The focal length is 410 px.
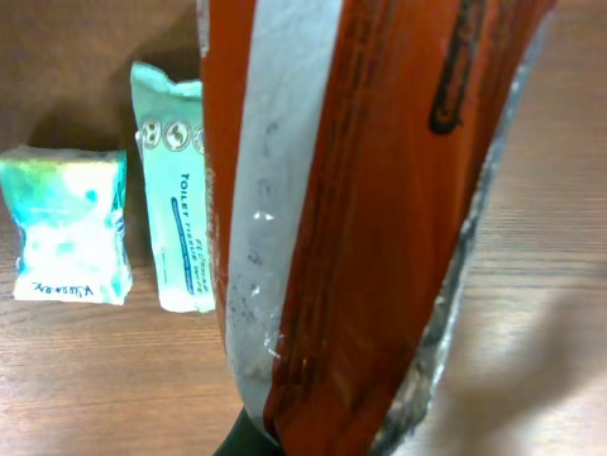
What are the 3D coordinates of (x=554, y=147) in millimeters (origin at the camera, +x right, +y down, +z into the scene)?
(154, -49, 251)

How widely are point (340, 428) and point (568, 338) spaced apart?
0.32m

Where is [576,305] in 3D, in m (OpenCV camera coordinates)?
(0.200, 0.057, 0.298)

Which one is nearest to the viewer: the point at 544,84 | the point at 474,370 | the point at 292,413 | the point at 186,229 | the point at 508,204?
the point at 292,413

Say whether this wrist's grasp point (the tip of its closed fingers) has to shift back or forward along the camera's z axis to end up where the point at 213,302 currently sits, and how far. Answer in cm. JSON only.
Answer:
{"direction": "forward", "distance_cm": 10.0}

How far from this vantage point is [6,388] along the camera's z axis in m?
0.25

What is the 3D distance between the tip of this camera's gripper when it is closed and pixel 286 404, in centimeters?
2.8

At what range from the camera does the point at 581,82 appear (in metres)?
0.24

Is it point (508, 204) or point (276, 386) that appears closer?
point (276, 386)

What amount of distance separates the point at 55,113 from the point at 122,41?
0.05 metres

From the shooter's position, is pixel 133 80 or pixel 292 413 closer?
pixel 292 413

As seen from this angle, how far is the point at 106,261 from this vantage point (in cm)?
19.5

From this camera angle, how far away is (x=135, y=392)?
10.41 inches

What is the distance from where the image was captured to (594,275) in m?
0.29

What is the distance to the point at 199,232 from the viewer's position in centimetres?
18.4

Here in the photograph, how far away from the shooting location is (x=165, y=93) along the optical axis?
18.2 cm

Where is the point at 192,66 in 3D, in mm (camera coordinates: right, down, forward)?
(-55, -80, 203)

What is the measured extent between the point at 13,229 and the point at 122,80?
100 mm

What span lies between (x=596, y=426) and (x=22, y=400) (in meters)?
0.44

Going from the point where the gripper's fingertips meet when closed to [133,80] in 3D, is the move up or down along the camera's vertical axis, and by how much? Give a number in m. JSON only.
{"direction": "up", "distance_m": 0.101}

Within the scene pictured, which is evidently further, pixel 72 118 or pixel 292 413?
pixel 72 118

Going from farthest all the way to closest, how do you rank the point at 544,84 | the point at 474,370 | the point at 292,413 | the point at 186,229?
the point at 474,370 > the point at 544,84 > the point at 186,229 > the point at 292,413

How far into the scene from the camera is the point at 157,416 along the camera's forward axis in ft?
0.90

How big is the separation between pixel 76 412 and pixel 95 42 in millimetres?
224

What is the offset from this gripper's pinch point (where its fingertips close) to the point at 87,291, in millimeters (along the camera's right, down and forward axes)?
(-104, -3, 104)

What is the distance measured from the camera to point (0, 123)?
0.653ft

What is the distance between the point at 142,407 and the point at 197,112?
201mm
